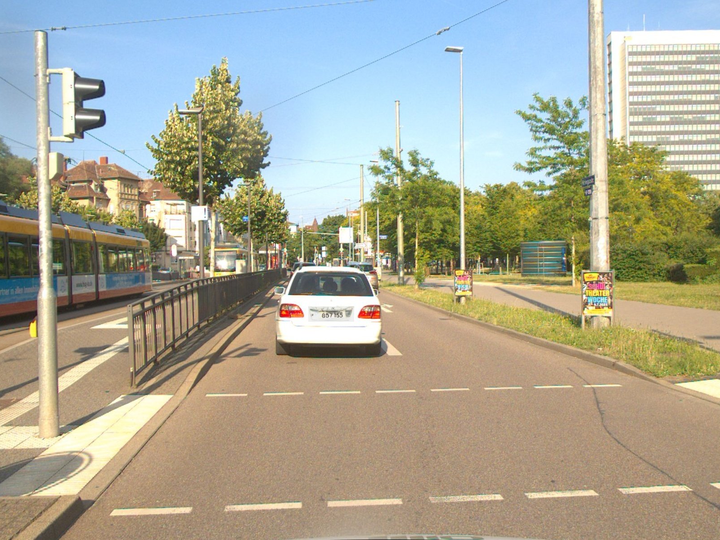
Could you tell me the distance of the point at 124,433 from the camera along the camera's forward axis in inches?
269

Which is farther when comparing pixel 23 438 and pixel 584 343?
pixel 584 343

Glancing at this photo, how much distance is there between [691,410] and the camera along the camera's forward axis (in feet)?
24.7

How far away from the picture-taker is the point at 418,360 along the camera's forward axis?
38.2ft

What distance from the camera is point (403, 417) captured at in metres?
7.39

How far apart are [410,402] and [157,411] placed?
2718 mm

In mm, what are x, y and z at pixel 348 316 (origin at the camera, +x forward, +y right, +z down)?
(11240, -171, 679)

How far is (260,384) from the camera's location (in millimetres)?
9536

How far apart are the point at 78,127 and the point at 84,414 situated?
282 centimetres

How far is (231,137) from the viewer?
19.9 meters

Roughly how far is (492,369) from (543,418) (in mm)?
3472

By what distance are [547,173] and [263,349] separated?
24996mm

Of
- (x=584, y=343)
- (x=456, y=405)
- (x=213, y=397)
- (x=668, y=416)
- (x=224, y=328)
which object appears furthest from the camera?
(x=224, y=328)

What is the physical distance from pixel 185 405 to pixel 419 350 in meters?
5.70

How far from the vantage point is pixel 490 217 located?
78860mm

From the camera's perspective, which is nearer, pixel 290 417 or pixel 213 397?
pixel 290 417

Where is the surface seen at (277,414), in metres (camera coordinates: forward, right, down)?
(7.64, -0.86, 1.44)

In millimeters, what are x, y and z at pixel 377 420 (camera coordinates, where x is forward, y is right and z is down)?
(7313, 178, 1441)

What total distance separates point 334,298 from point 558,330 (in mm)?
6025

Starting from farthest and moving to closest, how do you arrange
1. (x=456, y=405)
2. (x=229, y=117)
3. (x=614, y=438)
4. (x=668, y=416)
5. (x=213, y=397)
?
(x=229, y=117) → (x=213, y=397) → (x=456, y=405) → (x=668, y=416) → (x=614, y=438)

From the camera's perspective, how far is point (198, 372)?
9.88 meters

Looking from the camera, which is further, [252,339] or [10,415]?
[252,339]

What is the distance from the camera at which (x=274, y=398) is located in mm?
8499
